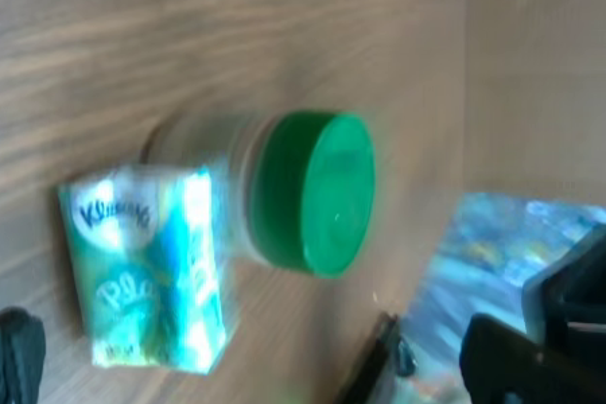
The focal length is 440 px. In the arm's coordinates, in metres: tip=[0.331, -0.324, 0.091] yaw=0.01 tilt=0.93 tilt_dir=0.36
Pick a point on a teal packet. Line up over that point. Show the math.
Teal packet: pixel (136, 210)
Where the gripper would land: (27, 238)
Gap right in the picture: about 0.022 m
Gap up in the picture: about 0.013 m
Picture right, in the arm's axes = (cos(yaw), sin(yaw)) = (cos(0.01), sin(0.01)) = (1.000, 0.010)
Picture up, in the arm's axes = (-sin(yaw), cos(yaw)) = (-0.010, 1.000)
Move = gap right * picture right + gap up * picture up = 0.022 * (1.000, 0.010) + 0.013 * (-0.010, 1.000) = (0.022, 0.013) m
New position = tip + move = (0.331, -0.324) + (0.022, 0.013) = (0.353, -0.311) m
Distance to move = sqrt(0.022^2 + 0.013^2) = 0.026 m
Already lined up (within 0.02 m)? 0.026 >= 0.02, so no
